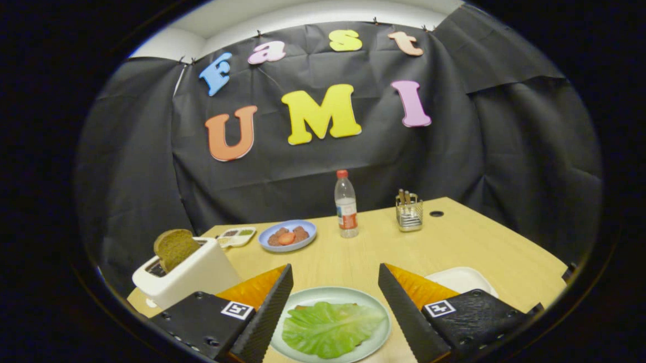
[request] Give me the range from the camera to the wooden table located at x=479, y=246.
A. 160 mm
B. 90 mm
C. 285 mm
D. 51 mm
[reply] C. 285 mm
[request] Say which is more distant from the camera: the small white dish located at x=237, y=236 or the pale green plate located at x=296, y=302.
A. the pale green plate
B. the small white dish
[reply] B. the small white dish
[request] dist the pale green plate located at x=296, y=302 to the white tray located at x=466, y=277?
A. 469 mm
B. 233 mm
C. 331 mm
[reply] C. 331 mm
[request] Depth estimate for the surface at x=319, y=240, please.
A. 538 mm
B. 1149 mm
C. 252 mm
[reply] A. 538 mm
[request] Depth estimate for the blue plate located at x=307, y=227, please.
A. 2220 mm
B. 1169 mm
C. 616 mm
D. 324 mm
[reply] C. 616 mm
